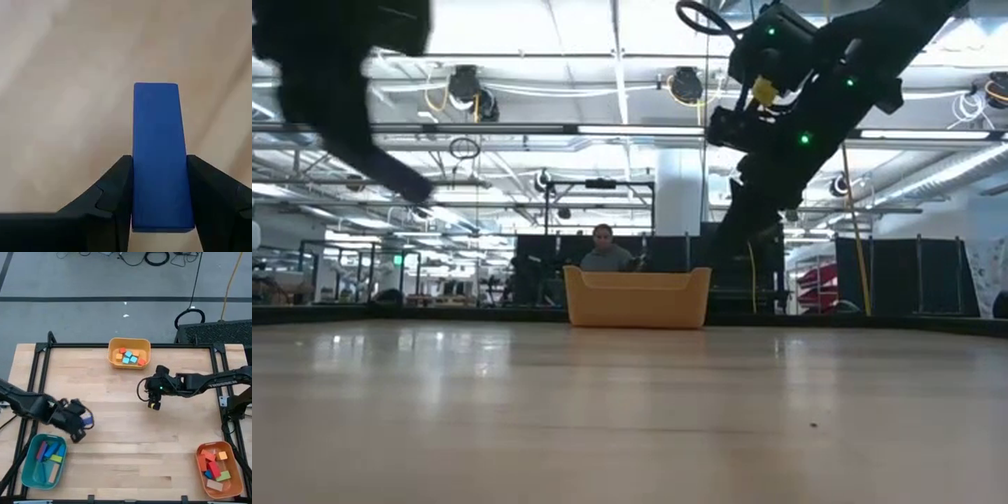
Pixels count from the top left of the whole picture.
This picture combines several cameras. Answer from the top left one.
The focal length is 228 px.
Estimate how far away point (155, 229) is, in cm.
8.8
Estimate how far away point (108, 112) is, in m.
0.231
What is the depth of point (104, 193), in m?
0.068
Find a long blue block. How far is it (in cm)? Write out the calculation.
Pixel: (156, 140)
Edges: (132, 157), (186, 157)
Span in the image = 186 − 132 = 54 px
True span ≈ 2.4 cm
Distance from the camera = focal length × true span / span in the image = 228 × 2.4 / 54 = 10.1 cm
